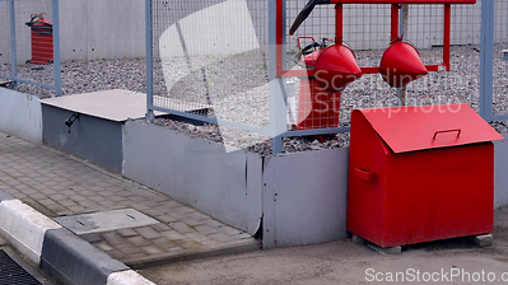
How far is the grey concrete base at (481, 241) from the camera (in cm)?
460.2
